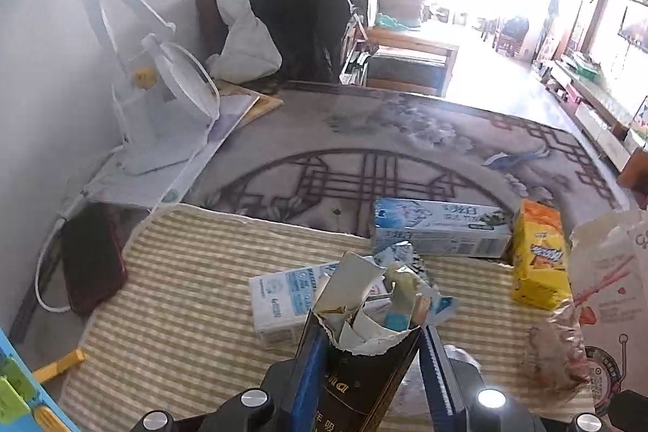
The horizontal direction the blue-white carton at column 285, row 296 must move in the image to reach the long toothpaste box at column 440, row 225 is right.
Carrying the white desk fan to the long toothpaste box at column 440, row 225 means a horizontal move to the right in the frame.
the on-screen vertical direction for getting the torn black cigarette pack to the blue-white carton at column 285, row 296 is up
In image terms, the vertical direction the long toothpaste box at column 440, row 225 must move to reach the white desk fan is up.
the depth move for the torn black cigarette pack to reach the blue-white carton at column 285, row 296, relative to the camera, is farther
